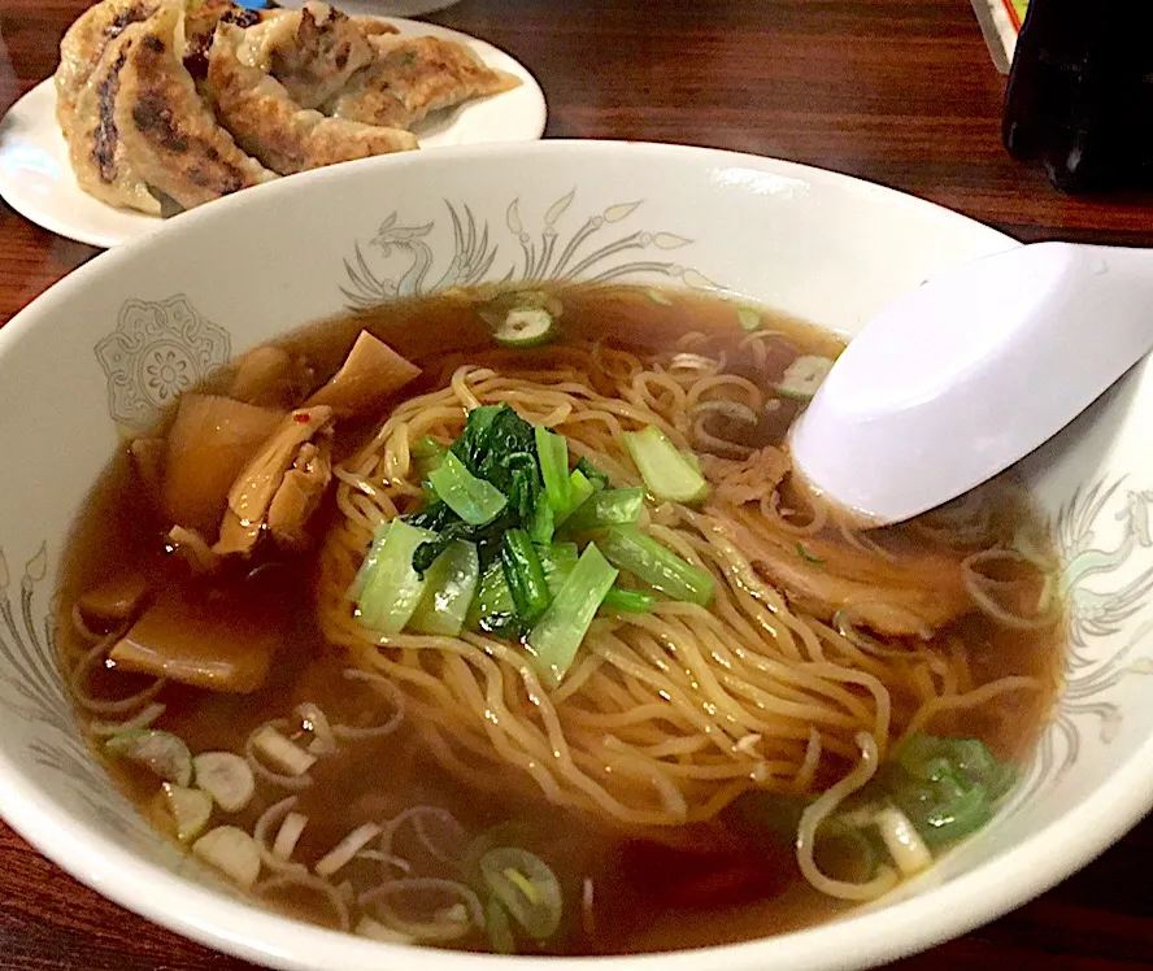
What is the depth value of the gyoza dumpling at <282, 114> (cm)? A rough figure will do. 53cm.
